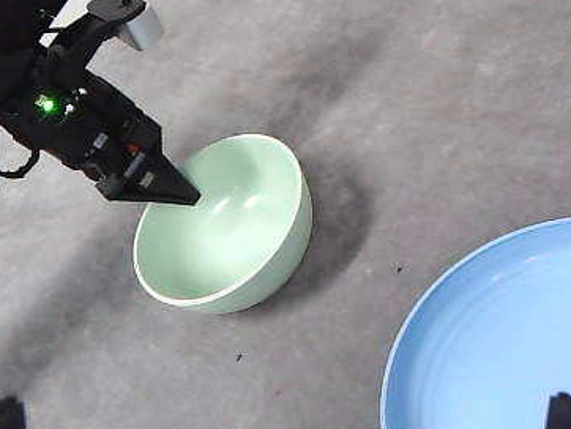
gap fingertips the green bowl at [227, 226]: 40.9 centimeters
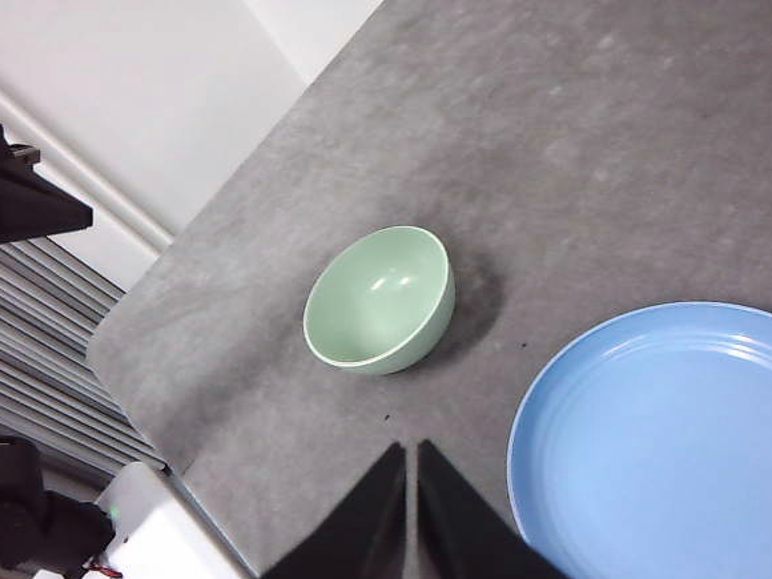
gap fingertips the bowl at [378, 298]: 44.0 centimeters
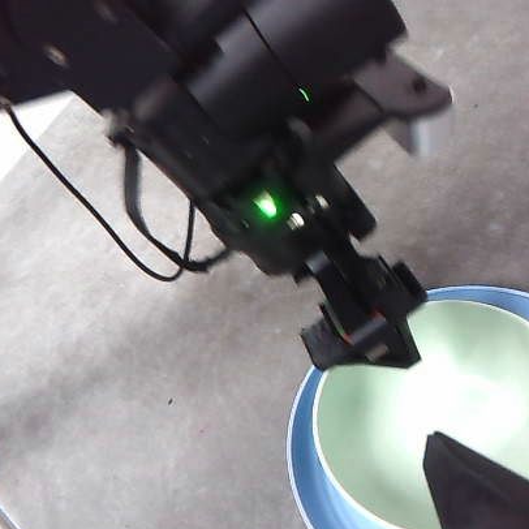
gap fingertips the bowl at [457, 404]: 29.2 centimeters
